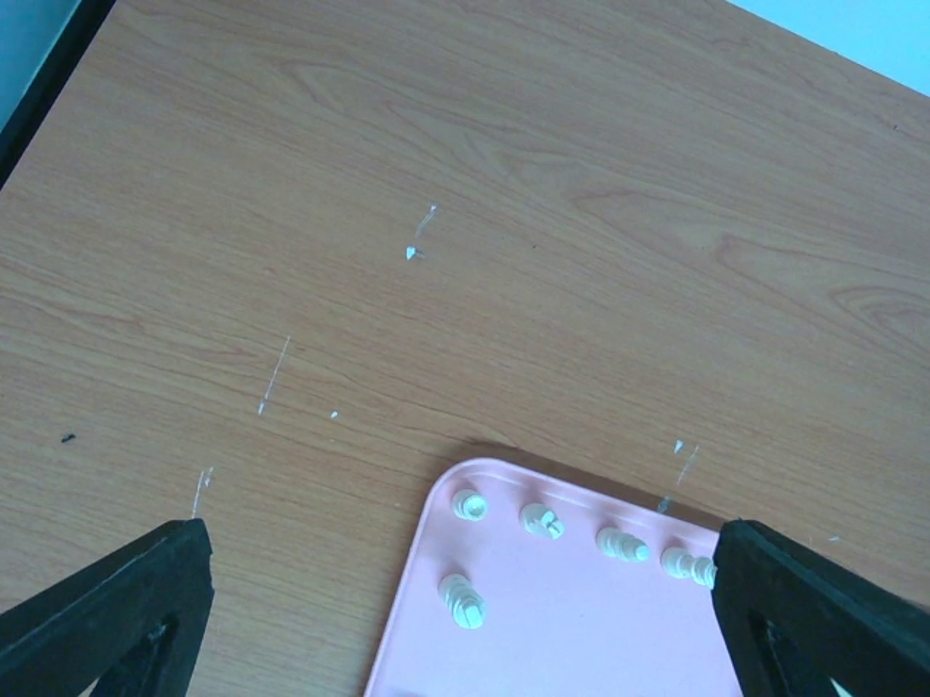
> Sideways adjustment for the pink tray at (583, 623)?
right 6.9 centimetres
> Quick check: fingertips to the pink tray, along the approach axis, how far?
15.6 centimetres
